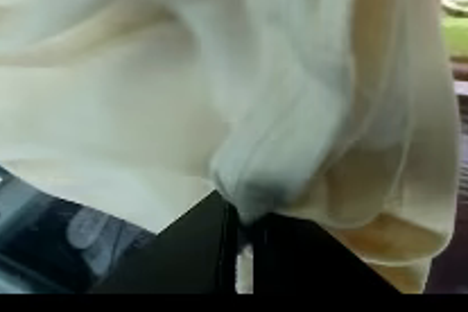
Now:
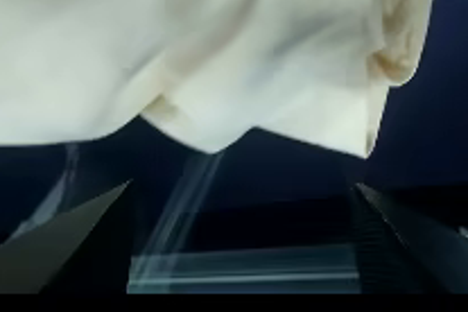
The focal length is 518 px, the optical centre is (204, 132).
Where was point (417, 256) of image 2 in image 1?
on the gripper
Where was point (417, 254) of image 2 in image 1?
on the gripper
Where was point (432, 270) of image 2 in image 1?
on the gripper
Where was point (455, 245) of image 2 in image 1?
on the gripper
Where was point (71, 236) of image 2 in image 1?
on the gripper
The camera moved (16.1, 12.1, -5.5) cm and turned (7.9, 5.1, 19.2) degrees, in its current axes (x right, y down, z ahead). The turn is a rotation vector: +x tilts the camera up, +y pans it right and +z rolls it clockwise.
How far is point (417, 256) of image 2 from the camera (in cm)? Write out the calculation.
Same point in image 1: it moves with the camera, so can't triangulate
Depth ≈ 13.4 cm
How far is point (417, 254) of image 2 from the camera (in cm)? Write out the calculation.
Same point in image 1: it moves with the camera, so can't triangulate
Depth ≈ 13.4 cm
